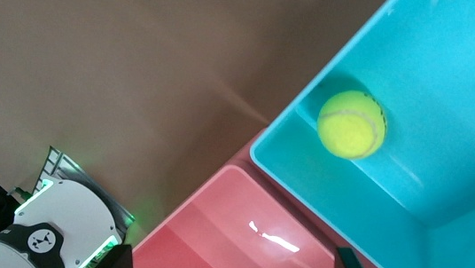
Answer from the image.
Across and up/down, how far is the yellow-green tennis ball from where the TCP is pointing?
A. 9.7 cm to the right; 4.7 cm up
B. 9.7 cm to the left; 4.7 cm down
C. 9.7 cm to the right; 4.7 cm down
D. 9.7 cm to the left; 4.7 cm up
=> A
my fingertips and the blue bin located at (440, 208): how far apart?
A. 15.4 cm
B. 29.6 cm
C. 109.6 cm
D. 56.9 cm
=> B
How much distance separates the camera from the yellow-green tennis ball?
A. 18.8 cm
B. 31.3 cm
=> B
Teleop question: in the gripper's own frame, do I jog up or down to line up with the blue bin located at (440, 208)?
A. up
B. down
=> B
